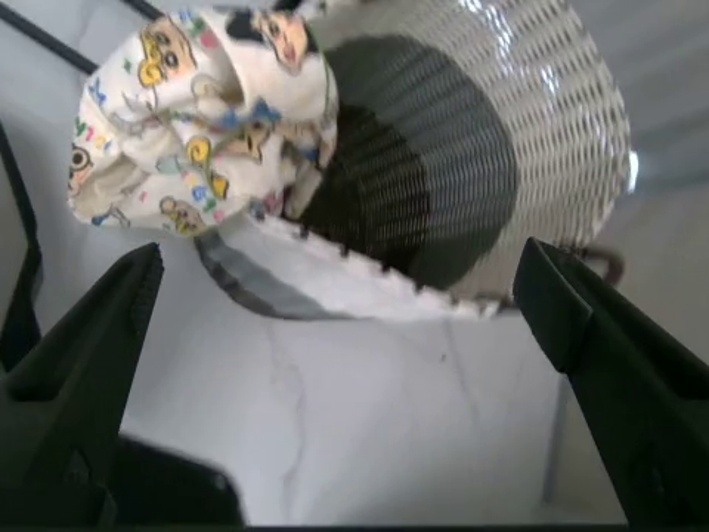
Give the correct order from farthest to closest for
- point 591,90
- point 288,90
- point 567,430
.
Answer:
point 567,430, point 591,90, point 288,90

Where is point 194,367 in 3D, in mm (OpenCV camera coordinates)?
(-249, 156, 714)

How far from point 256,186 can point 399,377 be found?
68.5cm

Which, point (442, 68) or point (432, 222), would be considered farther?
point (432, 222)

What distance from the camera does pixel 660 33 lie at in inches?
44.26

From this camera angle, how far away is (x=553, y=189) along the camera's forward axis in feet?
2.157

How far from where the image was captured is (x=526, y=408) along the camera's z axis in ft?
3.627

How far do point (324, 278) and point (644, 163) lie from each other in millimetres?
1443

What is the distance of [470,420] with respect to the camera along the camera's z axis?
3.315 ft

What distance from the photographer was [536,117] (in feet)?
2.281

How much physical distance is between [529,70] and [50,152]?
672mm

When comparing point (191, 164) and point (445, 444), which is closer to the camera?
point (191, 164)

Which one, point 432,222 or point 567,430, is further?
point 567,430

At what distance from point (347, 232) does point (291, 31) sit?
63.5 centimetres

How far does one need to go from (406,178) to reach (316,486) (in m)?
0.552

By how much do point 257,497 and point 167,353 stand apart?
0.275m

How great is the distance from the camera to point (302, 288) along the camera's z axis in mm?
469

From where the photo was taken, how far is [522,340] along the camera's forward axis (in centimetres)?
112.4

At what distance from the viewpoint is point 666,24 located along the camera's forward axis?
3.621ft

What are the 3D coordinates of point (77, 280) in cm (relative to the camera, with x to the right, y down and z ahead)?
(-40.0, 2.0, 64.7)

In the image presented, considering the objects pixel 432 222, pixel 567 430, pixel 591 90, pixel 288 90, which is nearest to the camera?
pixel 288 90

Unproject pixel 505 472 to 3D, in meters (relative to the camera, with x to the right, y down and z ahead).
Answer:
(0.320, 0.440, 1.052)

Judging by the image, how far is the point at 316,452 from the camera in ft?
2.667
